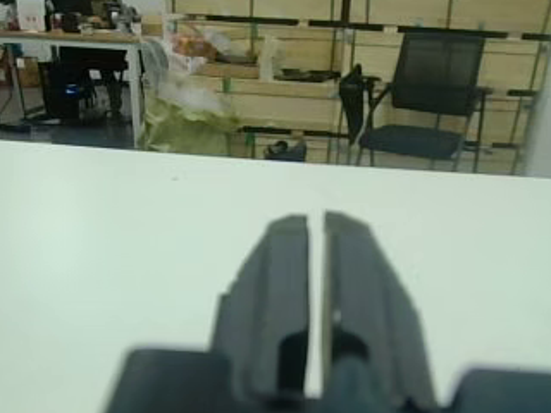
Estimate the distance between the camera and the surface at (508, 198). 51.6 centimetres.
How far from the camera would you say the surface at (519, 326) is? 28.8 centimetres.
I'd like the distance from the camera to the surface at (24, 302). 31.0 centimetres.
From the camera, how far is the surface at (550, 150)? 285.6 centimetres.
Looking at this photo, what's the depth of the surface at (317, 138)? 320.8 centimetres.
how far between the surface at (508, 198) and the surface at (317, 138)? 272.4 centimetres.
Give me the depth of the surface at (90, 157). 61.7 centimetres.
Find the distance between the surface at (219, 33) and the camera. 338.6 centimetres.
